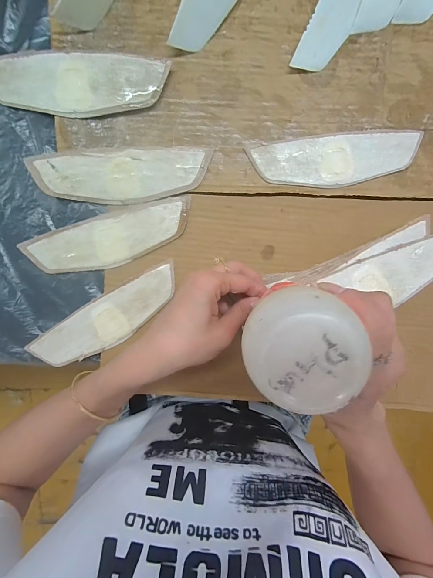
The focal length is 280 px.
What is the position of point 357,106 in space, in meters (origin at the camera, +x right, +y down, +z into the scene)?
(0.143, -0.185, 0.283)

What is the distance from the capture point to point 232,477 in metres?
0.222

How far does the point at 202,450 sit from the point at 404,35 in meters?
0.439

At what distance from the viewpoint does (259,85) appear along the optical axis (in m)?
0.277

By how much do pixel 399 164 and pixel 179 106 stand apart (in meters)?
0.232

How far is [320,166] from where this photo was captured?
0.940 feet

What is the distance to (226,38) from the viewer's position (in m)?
0.270

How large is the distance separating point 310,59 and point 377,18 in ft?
0.242

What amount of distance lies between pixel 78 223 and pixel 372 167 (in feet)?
1.012

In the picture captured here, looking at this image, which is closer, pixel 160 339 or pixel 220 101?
pixel 160 339

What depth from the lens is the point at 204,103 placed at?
27.6 cm

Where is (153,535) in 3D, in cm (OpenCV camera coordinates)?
(-4.2, 16.2, 18.4)

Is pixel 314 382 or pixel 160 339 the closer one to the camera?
pixel 314 382

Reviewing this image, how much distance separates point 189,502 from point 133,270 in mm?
208

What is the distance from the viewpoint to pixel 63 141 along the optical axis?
0.271m

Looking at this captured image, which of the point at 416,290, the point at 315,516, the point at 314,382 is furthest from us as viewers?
the point at 416,290

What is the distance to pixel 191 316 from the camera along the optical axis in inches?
8.71

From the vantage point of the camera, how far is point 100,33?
262 millimetres

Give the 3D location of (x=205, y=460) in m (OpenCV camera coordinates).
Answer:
(-0.009, 0.142, 0.233)

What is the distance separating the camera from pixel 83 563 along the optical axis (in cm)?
16.3

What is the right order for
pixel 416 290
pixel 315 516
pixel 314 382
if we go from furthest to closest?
pixel 416 290 > pixel 315 516 > pixel 314 382

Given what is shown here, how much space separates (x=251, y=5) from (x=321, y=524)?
0.441m
